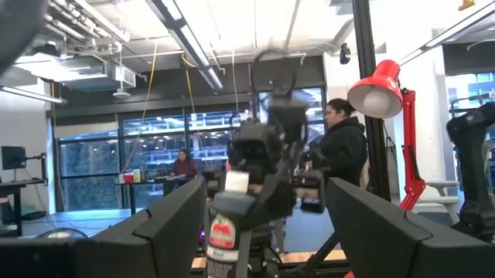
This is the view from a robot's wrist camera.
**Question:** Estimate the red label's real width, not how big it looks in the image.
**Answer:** about 1.1 inches

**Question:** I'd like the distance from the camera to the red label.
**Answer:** about 10.8 inches

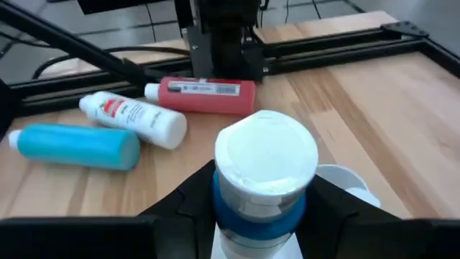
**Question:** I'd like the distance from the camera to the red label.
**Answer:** about 12.1 inches

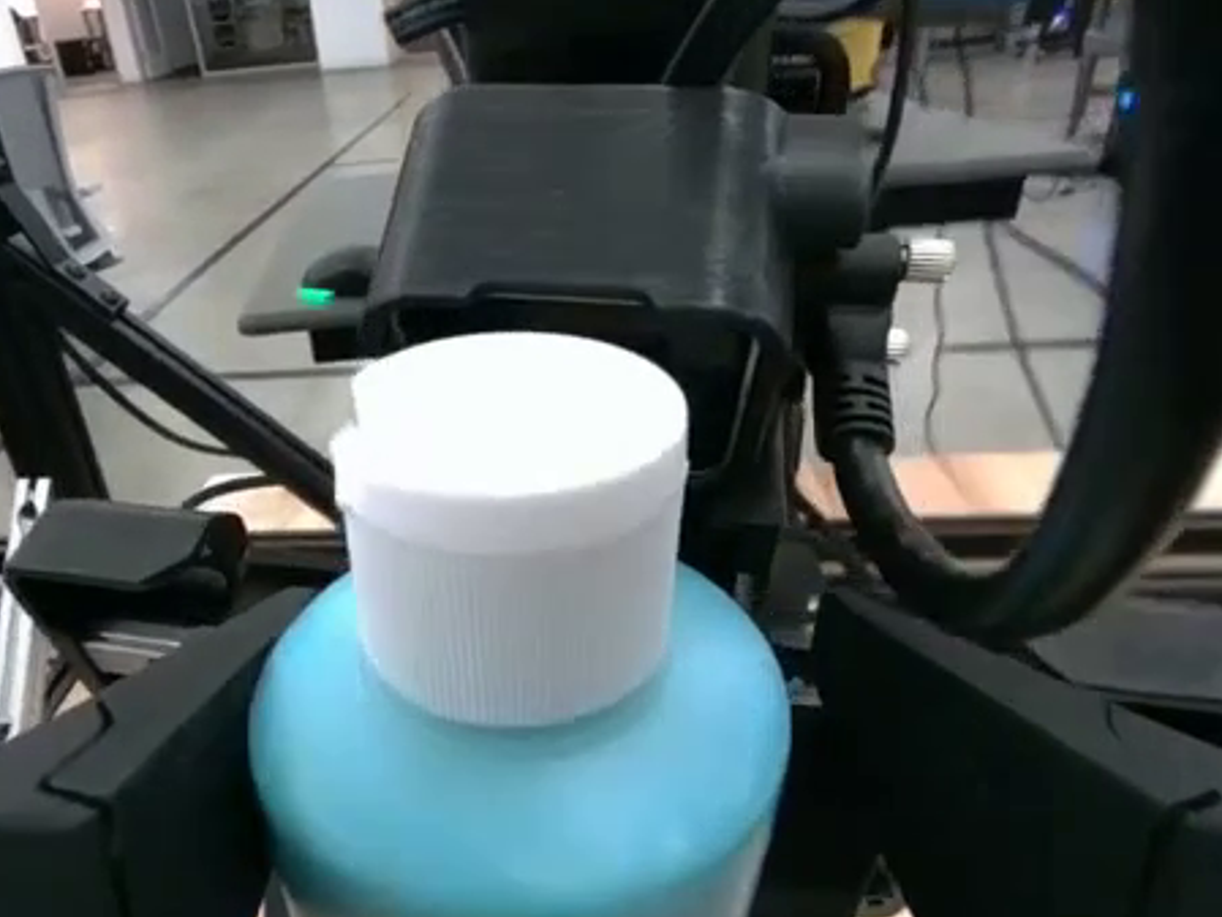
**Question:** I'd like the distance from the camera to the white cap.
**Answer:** about 2.4 inches

